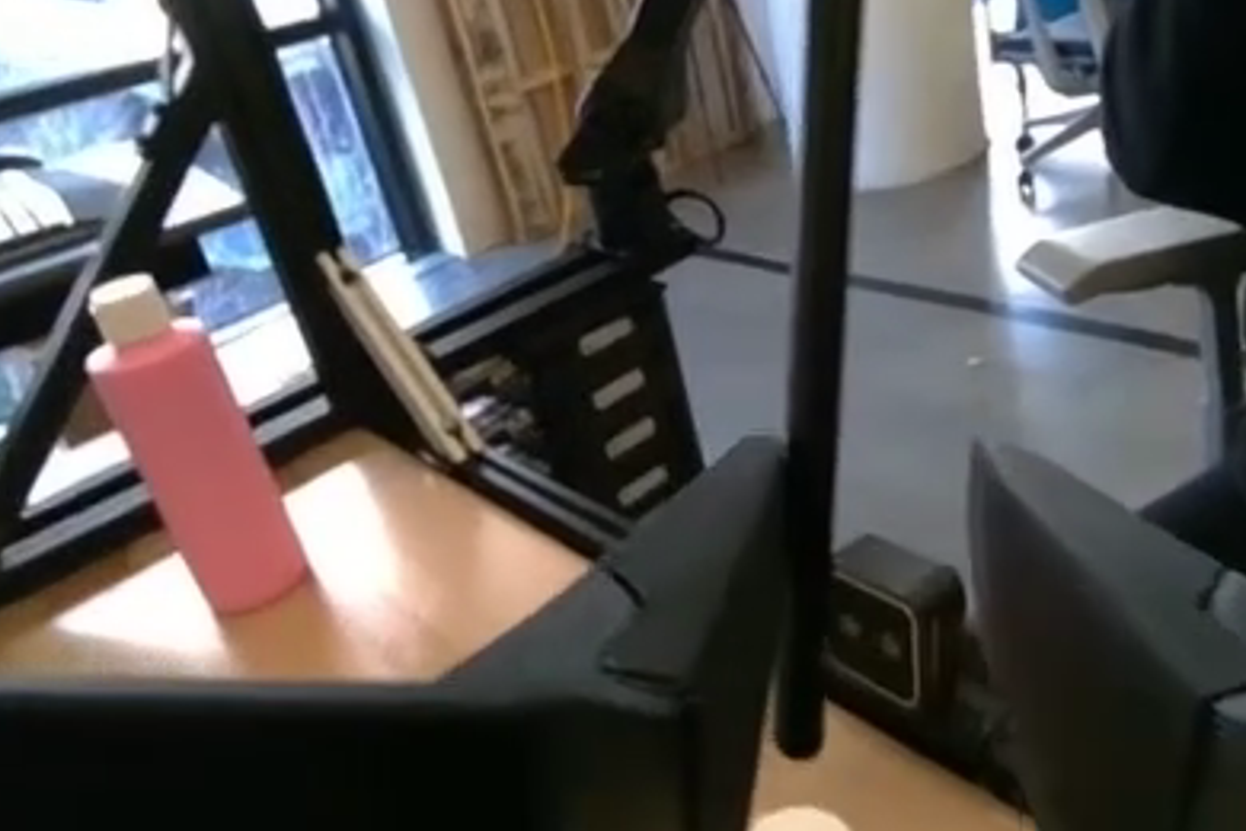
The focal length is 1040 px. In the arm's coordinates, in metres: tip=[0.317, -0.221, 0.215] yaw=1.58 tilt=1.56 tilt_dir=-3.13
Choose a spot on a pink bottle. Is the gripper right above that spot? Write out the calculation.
Pink bottle: at (161, 381)
Where the gripper would land: (872, 481)
Gap right in the picture ~ -0.299 m
Gap up in the picture ~ 0.313 m
Picture right, in the arm's axes = (cos(yaw), sin(yaw)) = (cos(1.58), sin(1.58)) = (-0.009, 1.000)
Picture up, in the arm's axes = (-sin(yaw), cos(yaw)) = (-1.000, -0.009)
Move = gap right * picture right + gap up * picture up = -0.299 * (-0.009, 1.000) + 0.313 * (-1.000, -0.009) = (-0.310, -0.302) m
Goal = tip + move = (0.317, -0.221) + (-0.310, -0.302) = (0.007, -0.523) m
Length of the move = sqrt((-0.310)**2 + (-0.302)**2) = 0.433 m
Lined up (within 0.02 m)? 0.433 >= 0.02, so no
